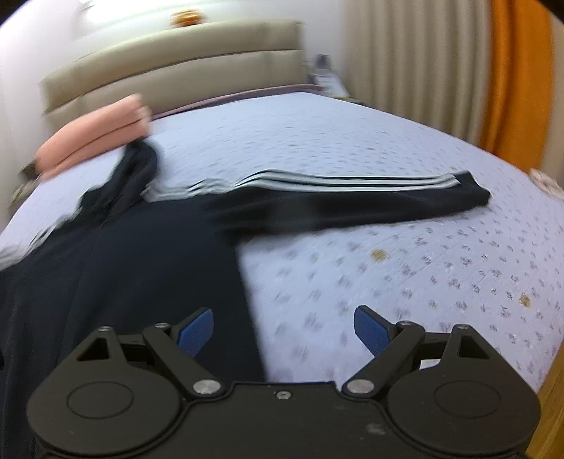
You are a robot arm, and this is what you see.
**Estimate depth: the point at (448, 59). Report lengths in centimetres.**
100.5 centimetres

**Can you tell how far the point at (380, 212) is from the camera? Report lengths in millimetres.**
378 millimetres

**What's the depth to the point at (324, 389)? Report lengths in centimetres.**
5.6 centimetres

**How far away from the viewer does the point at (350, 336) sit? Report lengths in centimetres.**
23.6 centimetres

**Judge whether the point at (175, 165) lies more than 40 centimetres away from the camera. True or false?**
True

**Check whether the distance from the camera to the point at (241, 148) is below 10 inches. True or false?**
False

